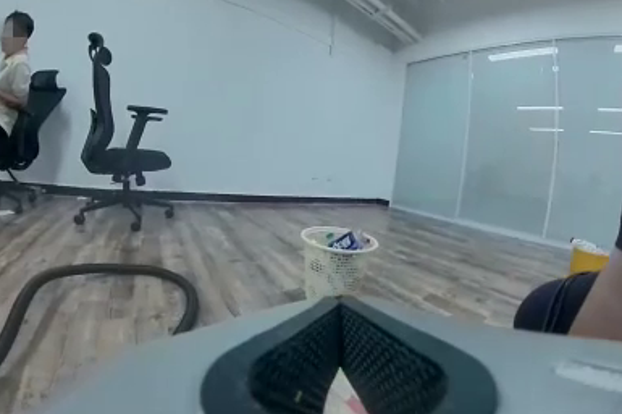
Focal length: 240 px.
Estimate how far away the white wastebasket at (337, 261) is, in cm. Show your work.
Real span ~ 20.3 cm
Edge pixels: (304, 264), (367, 260)
Apparent span = sqrt((367 - 304)**2 + (264 - 260)**2) = 63 px
Depth = focal length * real span / apparent span = 240 * 20.3 / 63 = 77.3 cm
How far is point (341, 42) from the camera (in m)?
3.210
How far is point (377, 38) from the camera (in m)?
3.618
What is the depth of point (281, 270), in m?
1.153
